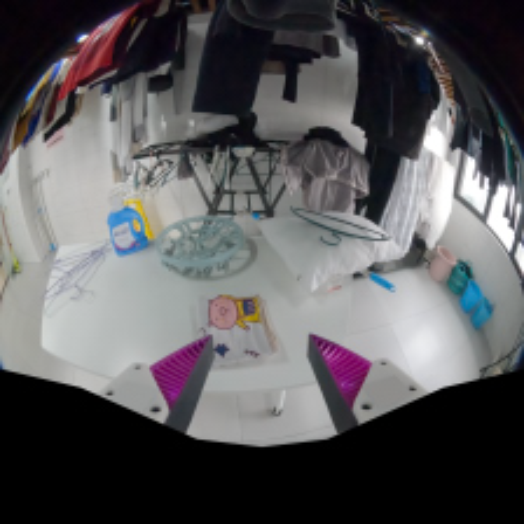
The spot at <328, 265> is 10.3 cm above the work surface.
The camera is 43.8 cm above the work surface.
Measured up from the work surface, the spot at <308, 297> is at 0.0 cm.
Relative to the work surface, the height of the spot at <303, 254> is 10.6 cm.
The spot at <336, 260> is 10.9 cm above the work surface.
